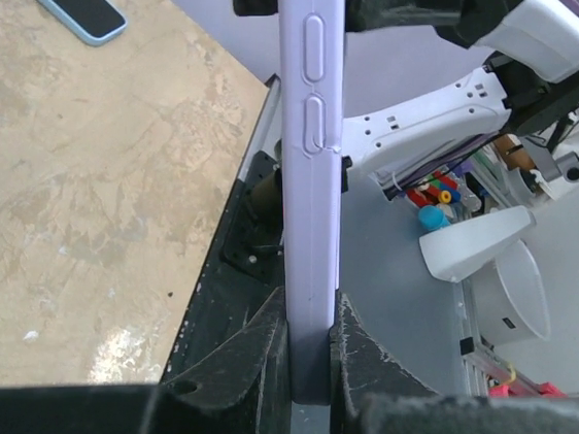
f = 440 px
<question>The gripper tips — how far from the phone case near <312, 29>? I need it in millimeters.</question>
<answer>88</answer>
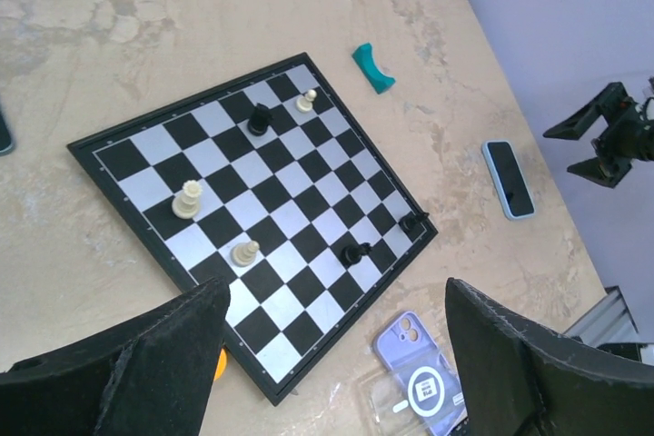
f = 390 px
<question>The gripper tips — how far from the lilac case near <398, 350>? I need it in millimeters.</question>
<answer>371</answer>
